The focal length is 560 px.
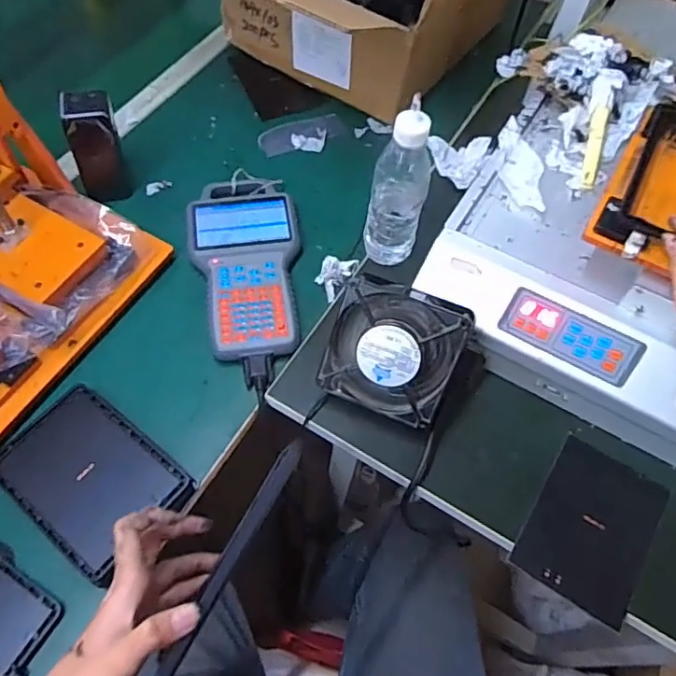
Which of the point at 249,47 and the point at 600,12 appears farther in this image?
the point at 249,47

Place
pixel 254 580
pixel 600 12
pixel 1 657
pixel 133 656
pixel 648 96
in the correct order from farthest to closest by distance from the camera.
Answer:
pixel 254 580 → pixel 600 12 → pixel 648 96 → pixel 1 657 → pixel 133 656

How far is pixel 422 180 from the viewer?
1.957 feet

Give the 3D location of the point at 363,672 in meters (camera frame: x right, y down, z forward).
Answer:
(0.027, 0.365, 0.609)

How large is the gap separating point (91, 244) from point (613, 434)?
0.593 metres

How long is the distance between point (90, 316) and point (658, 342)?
557 mm

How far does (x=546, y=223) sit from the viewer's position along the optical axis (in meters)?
0.565

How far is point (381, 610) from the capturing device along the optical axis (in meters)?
0.661

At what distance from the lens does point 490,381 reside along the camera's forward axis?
596 millimetres

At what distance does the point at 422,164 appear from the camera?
58.0cm

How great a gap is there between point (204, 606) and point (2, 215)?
0.473 m

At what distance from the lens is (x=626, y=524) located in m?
0.539

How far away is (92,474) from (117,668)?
238mm

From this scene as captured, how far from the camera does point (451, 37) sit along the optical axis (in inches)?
31.73

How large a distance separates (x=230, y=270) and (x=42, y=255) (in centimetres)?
20.5

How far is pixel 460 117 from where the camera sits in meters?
0.834

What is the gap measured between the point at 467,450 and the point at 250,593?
27.41 inches

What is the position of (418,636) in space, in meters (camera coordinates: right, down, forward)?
(0.090, 0.338, 0.639)

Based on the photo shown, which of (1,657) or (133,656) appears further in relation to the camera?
(1,657)

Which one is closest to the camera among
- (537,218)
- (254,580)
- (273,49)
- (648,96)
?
(537,218)

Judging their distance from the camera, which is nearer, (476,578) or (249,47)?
(249,47)

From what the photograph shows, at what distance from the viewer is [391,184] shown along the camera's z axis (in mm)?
608

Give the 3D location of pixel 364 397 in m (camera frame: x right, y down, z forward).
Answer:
(0.025, 0.059, 0.557)
